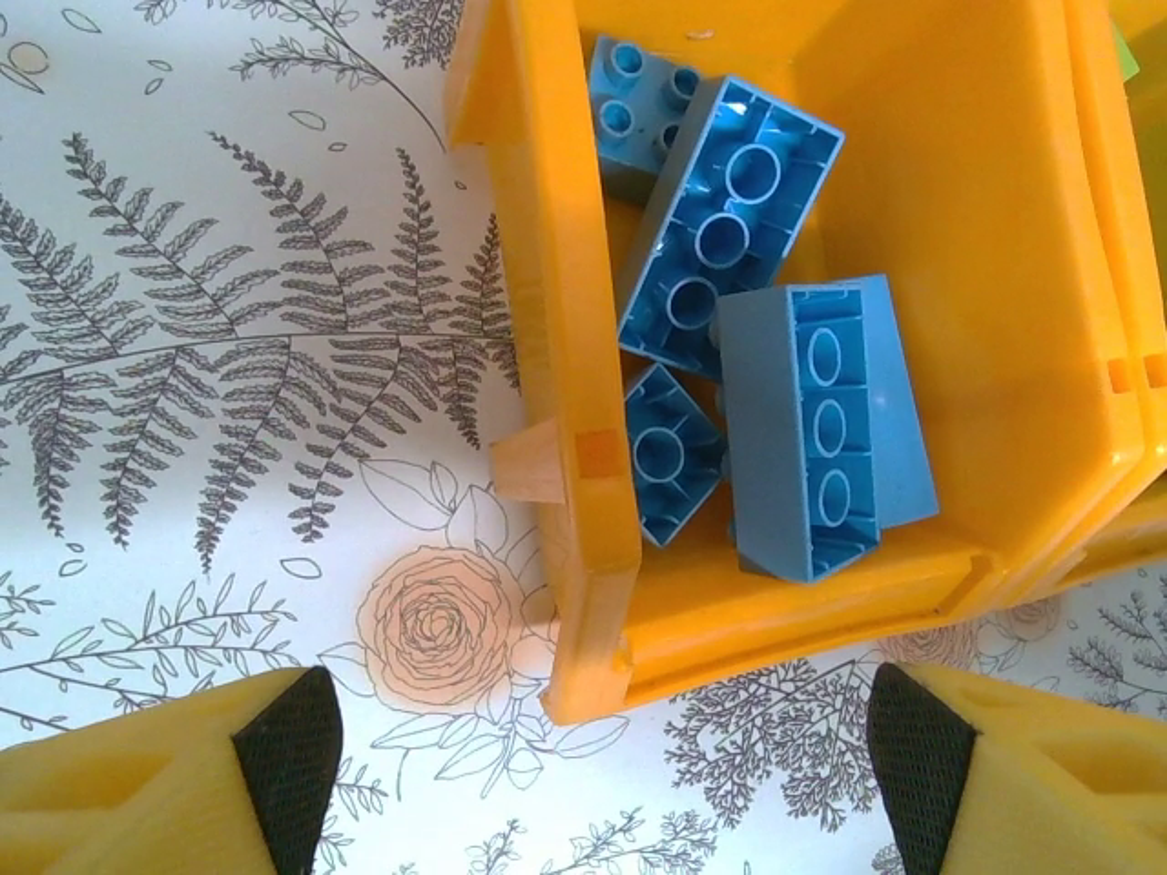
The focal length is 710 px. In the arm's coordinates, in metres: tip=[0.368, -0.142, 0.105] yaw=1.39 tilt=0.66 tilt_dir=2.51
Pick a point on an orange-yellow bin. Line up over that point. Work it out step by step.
Orange-yellow bin: at (568, 365)
Going straight down, the gripper lands at: (486, 621)
Error right in the image ≈ -0.003 m
Error up in the image ≈ 0.047 m
Image right, in the arm's axes = (cos(yaw), sin(yaw)) = (cos(1.39), sin(1.39)) = (0.180, 0.984)
Image up, in the arm's axes = (-sin(yaw), cos(yaw)) = (-0.984, 0.180)
Move = error right × image right + error up × image up = -0.003 × (0.180, 0.984) + 0.047 × (-0.984, 0.180) = (-0.047, 0.006) m
Target = tip + move = (0.368, -0.142) + (-0.047, 0.006) = (0.321, -0.136) m
Length of the move = √((-0.047)² + 0.006²) = 0.047 m
Lined up already (within 0.02 m)? 0.047 ≥ 0.02, so no
